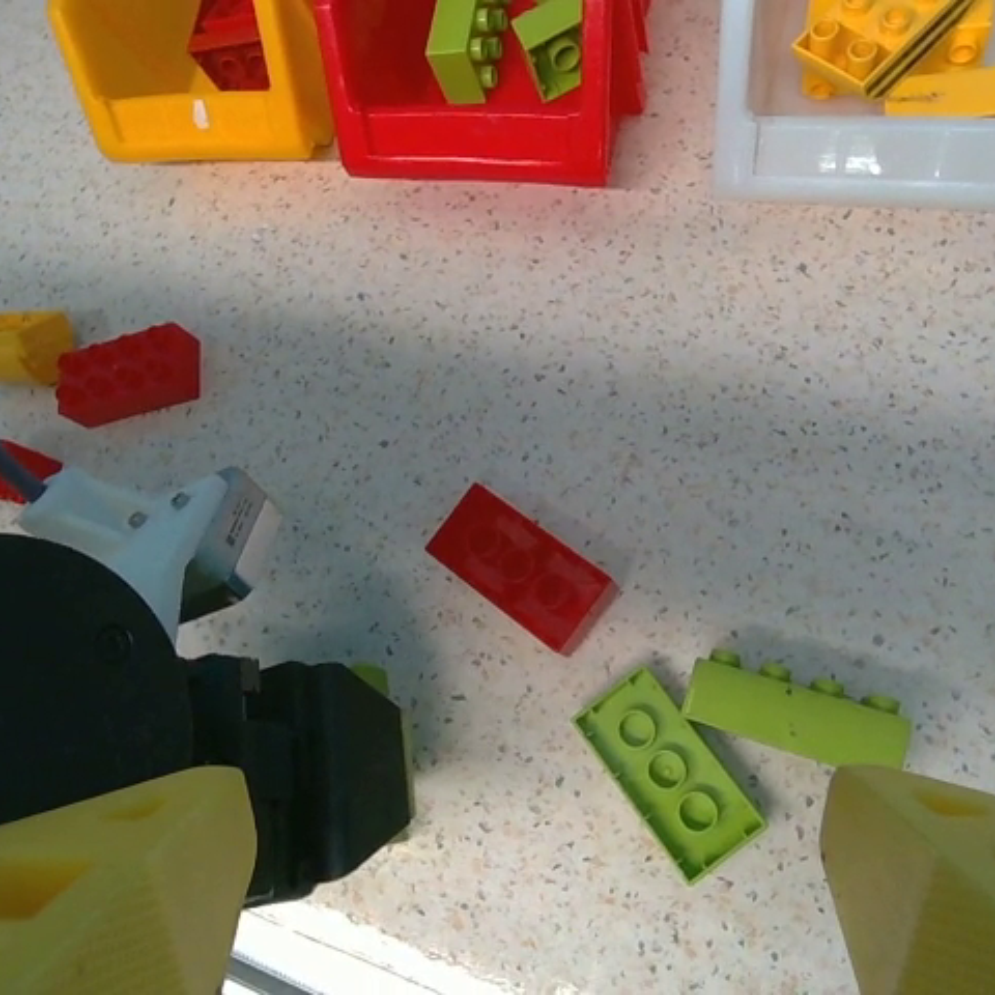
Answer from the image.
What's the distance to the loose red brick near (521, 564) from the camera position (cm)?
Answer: 28.8 cm
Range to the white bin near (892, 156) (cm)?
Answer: 27.4 cm
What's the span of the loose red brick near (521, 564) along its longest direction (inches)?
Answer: 2.6 in
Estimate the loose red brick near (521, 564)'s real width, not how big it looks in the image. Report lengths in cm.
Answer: 3.1 cm
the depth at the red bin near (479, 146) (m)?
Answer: 0.327 m
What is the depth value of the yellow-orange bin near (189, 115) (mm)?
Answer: 374 mm
